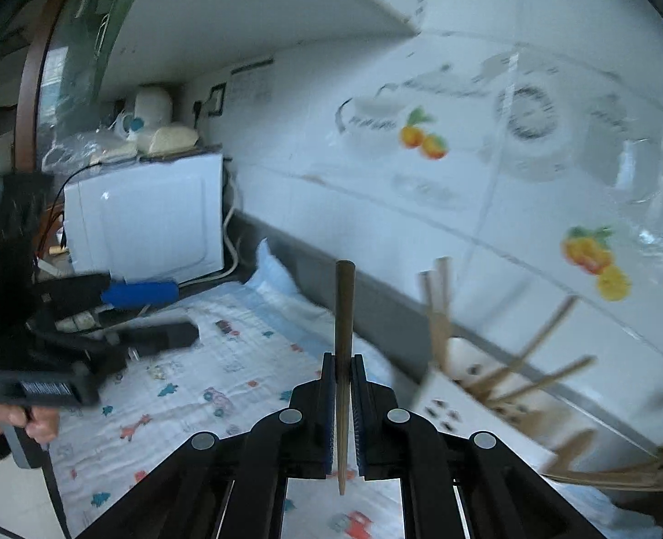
Please tell me the depth of the printed cloth at (230, 374) as seen from the camera.
349 millimetres
What's the z-distance of point (424, 369) from the camera?
356 millimetres
What's the depth to the white perforated holder at (466, 404)?
196 millimetres
Which has the larger distance to the camera, point (424, 73) or the single brown chopstick at (343, 347)?
Point (424, 73)
Report the depth value at point (136, 471).
190 millimetres
Can you measure the single brown chopstick at (343, 347) to the white perforated holder at (466, 404)?
158 millimetres
Straight-line distance, point (424, 73) to the printed cloth at (230, 374)?
464 millimetres
What's the spatial distance between point (424, 369) and point (190, 334)?
317 millimetres
